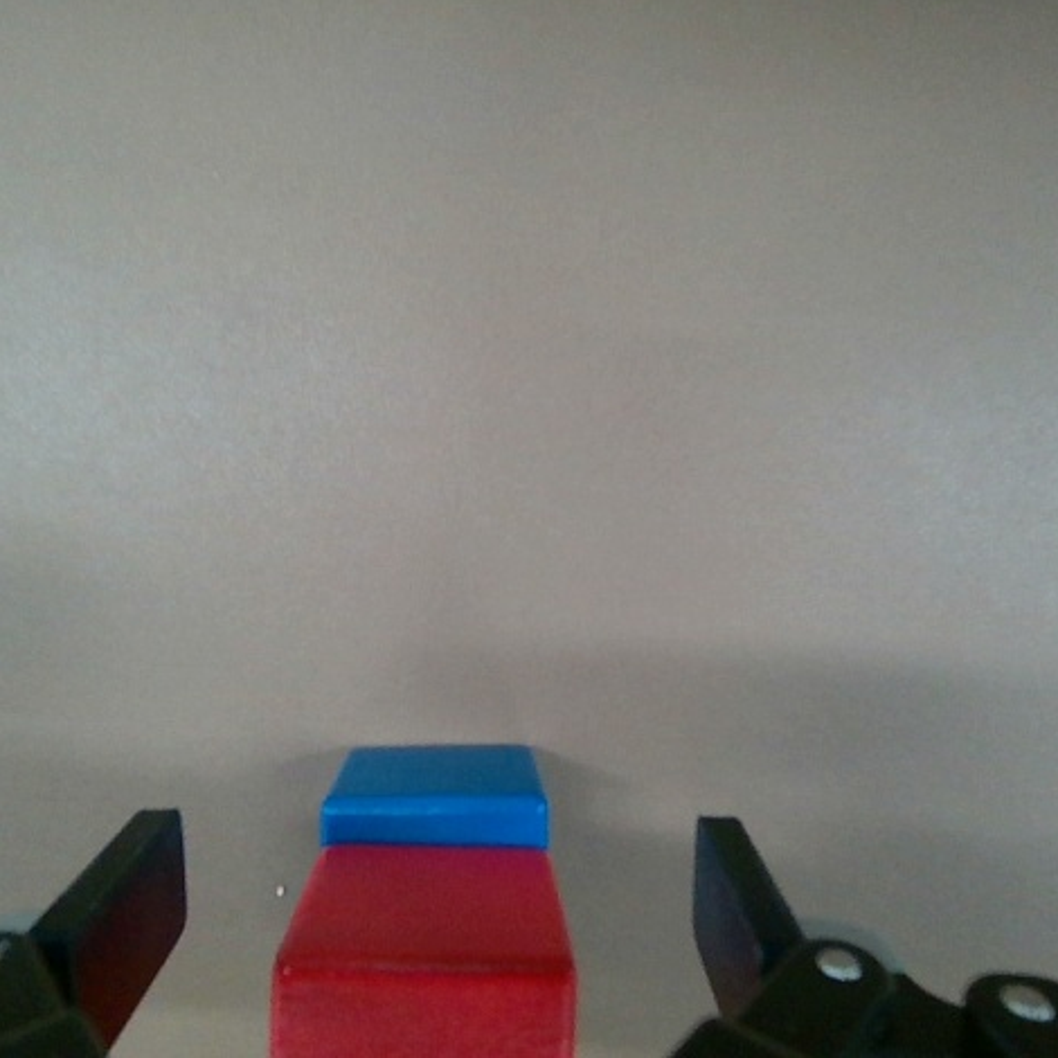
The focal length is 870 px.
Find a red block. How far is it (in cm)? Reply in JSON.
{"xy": [426, 953], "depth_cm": 14.4}
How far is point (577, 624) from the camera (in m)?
0.238
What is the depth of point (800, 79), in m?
0.239
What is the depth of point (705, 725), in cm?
23.9
